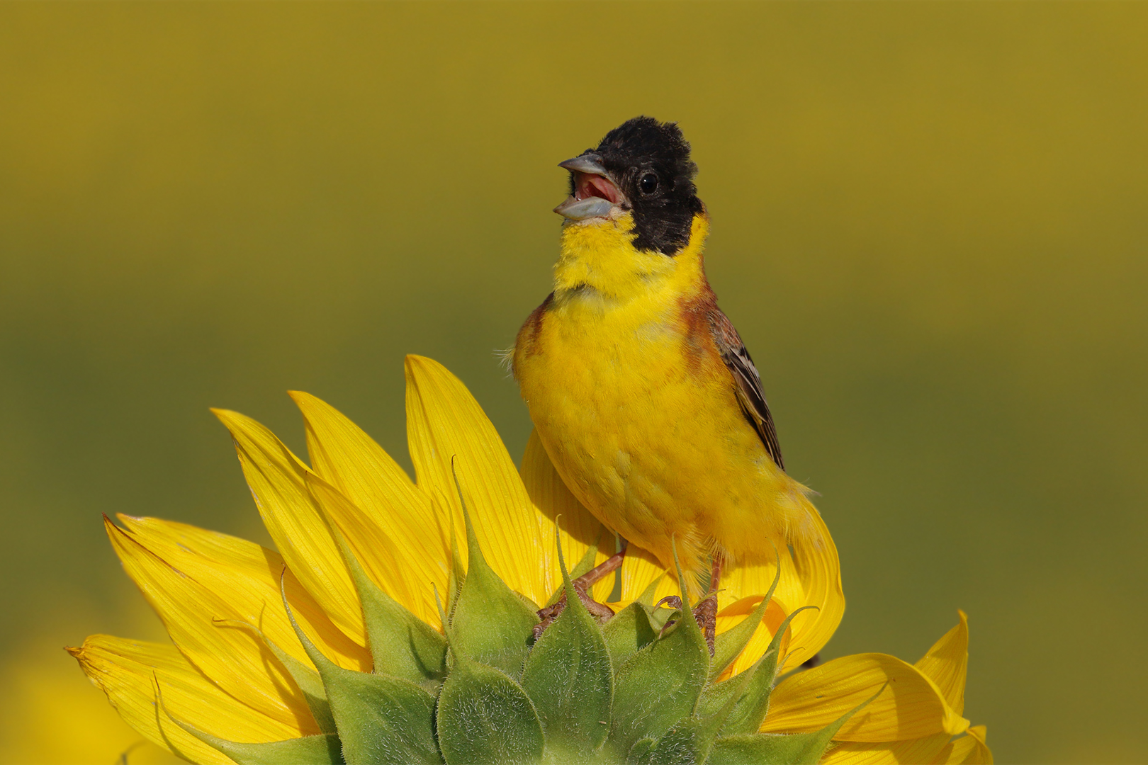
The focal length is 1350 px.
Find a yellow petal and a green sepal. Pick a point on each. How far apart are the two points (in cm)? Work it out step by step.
Yellow petal: pixel (248, 586), depth ≈ 32.8 cm
Green sepal: pixel (572, 677), depth ≈ 29.3 cm
Gap in the image plane ≈ 7.9 cm
Depth gap = 32.8 - 29.3 = 3.5 cm
Distance = √(gap in the image plane² + depth gap²) = √(7.9² + 3.5²) = 8.6 cm
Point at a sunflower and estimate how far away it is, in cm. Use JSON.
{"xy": [463, 621], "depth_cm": 30.6}
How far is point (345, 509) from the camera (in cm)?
31.9
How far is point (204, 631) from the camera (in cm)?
32.3
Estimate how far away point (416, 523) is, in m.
0.33
